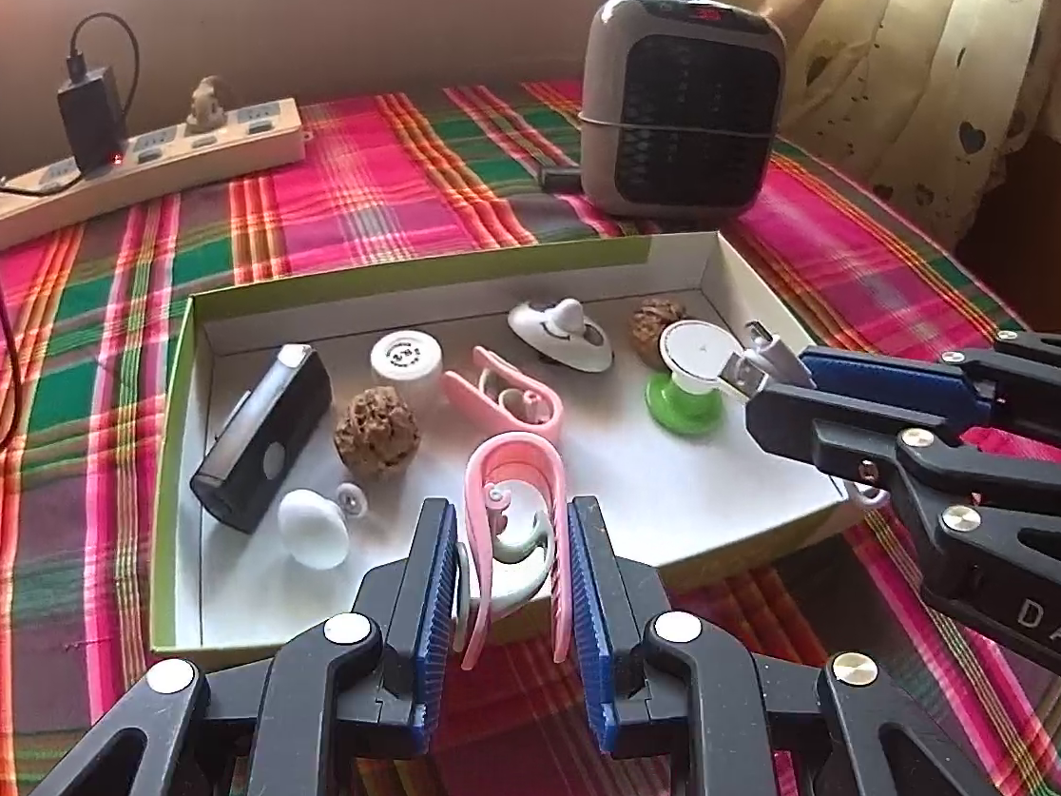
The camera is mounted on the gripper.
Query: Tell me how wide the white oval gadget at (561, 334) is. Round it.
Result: 1 in
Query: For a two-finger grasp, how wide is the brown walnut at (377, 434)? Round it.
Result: 1 in
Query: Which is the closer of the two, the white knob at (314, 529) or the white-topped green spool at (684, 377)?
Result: the white knob
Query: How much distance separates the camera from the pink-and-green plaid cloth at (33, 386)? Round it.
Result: 8 in
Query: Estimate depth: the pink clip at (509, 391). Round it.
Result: 8 in
